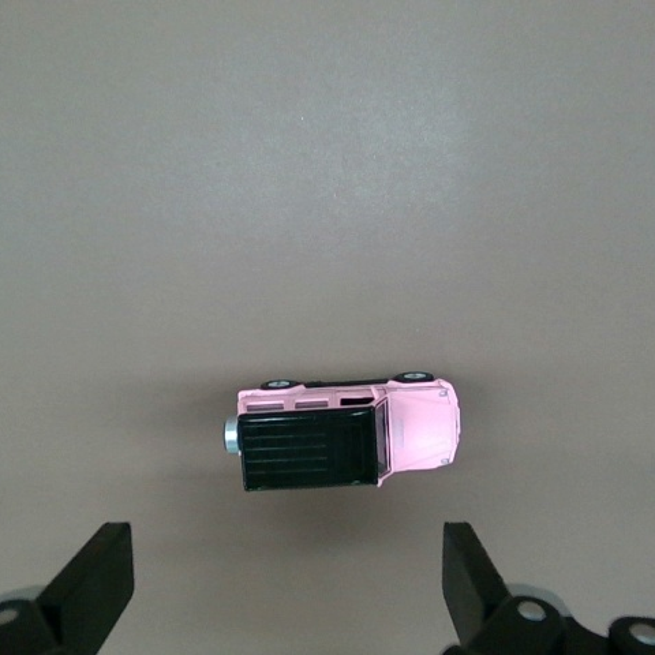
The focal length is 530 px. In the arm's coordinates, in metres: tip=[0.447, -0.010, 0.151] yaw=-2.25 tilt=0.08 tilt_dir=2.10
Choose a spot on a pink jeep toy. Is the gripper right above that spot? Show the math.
Pink jeep toy: at (359, 430)
Where the gripper would land: (308, 422)
Offset right in the image ≈ 0.026 m
Offset up in the image ≈ -0.005 m
Image right, in the arm's axes = (cos(yaw), sin(yaw)) = (cos(-2.25), sin(-2.25)) = (-0.628, -0.778)
Image up, in the arm's axes = (-sin(yaw), cos(yaw)) = (0.778, -0.628)
Move = offset right · image right + offset up · image up = 0.026 · (-0.628, -0.778) + (-0.005) · (0.778, -0.628) = (-0.020, -0.017) m
Target = tip + move = (0.447, -0.010) + (-0.020, -0.017) = (0.427, -0.027) m
Distance to move = √((-0.020)² + (-0.017)²) = 0.026 m
Lined up (within 0.02 m)? 0.026 ≥ 0.02, so no
